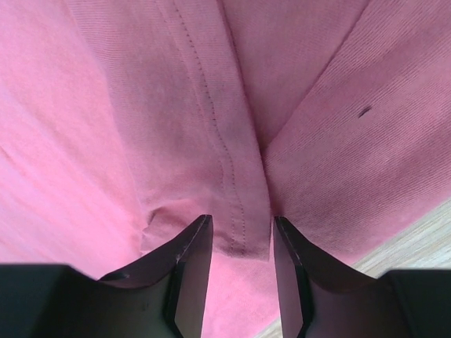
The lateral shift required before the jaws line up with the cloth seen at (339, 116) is 1.4 in to the right.
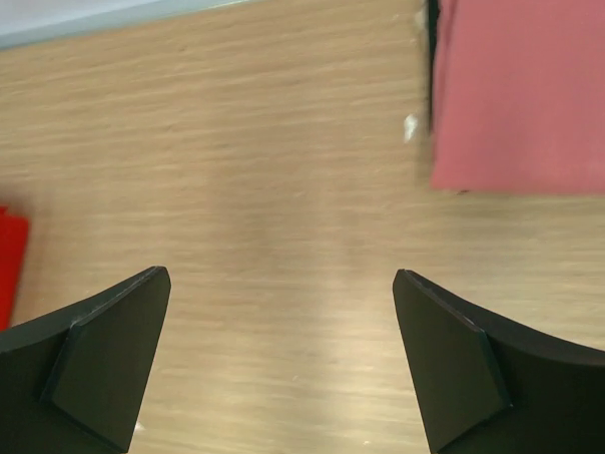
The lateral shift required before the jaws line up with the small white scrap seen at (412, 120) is 5.6 in to the right.
